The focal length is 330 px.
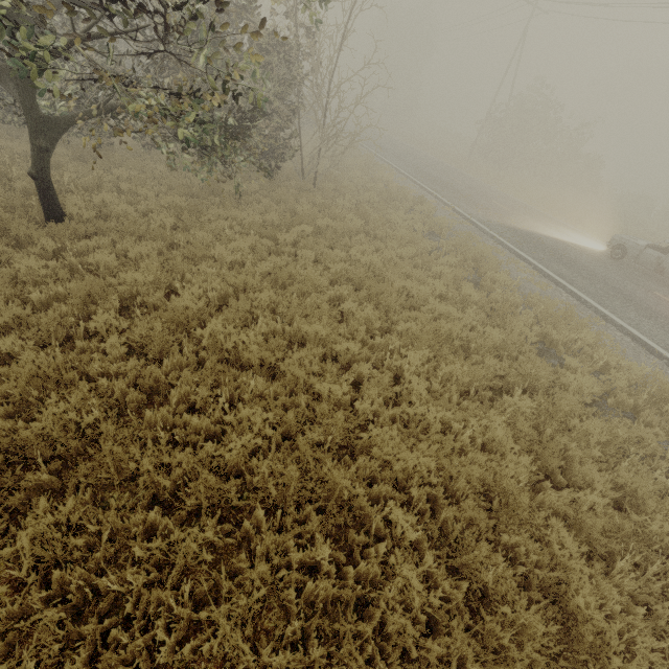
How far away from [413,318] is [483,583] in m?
5.14

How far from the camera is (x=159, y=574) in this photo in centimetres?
316

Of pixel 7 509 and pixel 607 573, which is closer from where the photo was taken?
pixel 7 509

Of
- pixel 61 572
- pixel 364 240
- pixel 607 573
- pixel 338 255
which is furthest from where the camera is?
pixel 364 240

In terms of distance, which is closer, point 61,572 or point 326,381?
point 61,572

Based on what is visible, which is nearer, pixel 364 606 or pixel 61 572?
pixel 61 572

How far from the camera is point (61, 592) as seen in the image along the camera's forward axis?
9.63ft

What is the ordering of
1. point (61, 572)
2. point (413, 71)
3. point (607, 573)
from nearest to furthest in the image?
point (61, 572), point (607, 573), point (413, 71)

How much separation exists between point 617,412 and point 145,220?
449 inches

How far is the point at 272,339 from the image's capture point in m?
5.64

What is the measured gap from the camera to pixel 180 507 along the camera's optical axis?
11.2ft

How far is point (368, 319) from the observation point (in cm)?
680

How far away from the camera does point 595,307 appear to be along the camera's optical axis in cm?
991

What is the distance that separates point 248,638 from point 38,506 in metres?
2.41

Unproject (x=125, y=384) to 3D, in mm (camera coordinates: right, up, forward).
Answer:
(-2883, -687, 4625)

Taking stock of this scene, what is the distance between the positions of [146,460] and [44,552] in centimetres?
104

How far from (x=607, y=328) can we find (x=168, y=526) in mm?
11058

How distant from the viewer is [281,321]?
6750 millimetres

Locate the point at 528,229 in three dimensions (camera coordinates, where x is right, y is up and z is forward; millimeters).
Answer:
(8926, 4836, 15398)

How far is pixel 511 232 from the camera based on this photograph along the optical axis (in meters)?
14.6
